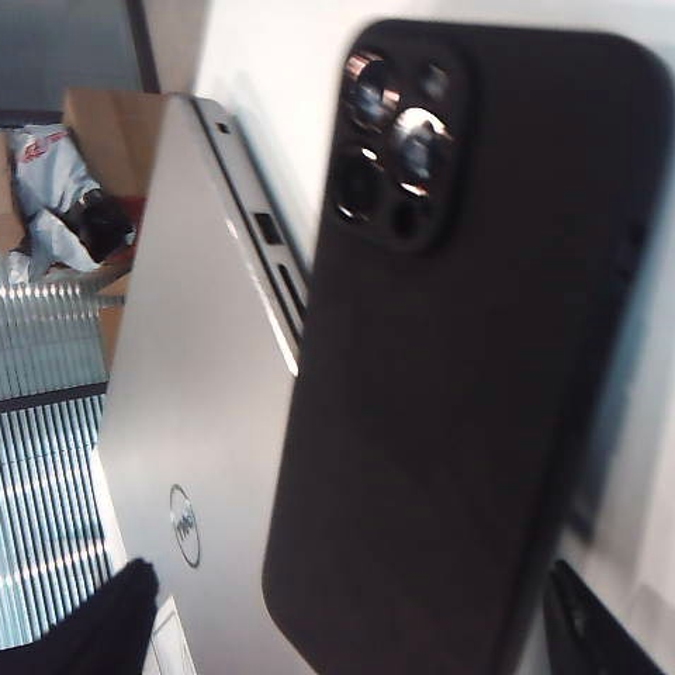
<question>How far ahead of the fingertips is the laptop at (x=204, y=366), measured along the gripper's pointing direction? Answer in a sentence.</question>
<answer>To be level with the laptop at (x=204, y=366), the gripper must still advance 14.2 cm.</answer>
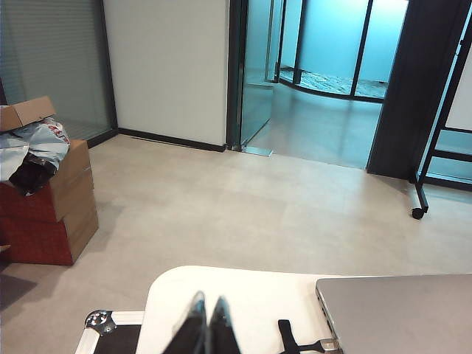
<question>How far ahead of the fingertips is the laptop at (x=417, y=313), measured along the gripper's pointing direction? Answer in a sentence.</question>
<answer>To be level with the laptop at (x=417, y=313), the gripper must still advance 19.5 cm.</answer>
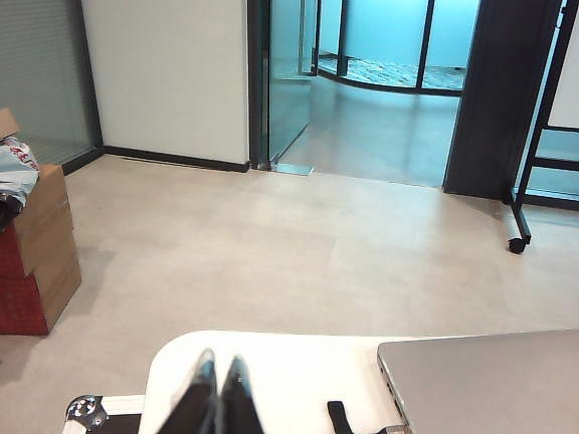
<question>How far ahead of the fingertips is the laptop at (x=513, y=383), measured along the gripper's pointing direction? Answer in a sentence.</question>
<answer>To be level with the laptop at (x=513, y=383), the gripper must still advance 19.2 cm.</answer>
